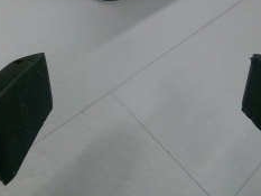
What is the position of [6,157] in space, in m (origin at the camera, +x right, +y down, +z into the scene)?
(-0.035, 0.017, 0.069)

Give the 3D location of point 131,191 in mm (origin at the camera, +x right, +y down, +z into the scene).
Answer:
(1, 50, 130)

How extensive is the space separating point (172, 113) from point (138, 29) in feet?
0.249

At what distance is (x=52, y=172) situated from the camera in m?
0.133

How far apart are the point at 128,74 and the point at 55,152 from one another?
0.069m

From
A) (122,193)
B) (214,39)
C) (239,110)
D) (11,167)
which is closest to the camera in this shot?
(11,167)

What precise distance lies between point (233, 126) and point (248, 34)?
0.285ft

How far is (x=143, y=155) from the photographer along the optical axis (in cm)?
14.1

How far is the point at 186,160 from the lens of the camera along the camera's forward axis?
0.140m

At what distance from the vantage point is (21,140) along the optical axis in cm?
7.7

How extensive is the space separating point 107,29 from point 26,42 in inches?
2.39

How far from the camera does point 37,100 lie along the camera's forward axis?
0.285ft

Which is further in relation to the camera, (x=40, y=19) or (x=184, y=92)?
(x=40, y=19)

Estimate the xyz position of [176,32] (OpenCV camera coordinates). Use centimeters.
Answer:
(3.6, -5.3, 19.1)

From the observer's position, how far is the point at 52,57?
17.2 centimetres

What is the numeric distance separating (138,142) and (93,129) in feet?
0.092

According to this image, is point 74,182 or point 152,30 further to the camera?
point 152,30

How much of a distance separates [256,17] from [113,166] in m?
0.174

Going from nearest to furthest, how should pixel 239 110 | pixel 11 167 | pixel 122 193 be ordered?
1. pixel 11 167
2. pixel 122 193
3. pixel 239 110

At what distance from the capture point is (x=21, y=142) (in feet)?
0.253

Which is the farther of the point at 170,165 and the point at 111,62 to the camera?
the point at 111,62

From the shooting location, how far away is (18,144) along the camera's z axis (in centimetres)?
7.5

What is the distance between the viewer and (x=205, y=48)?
184 millimetres
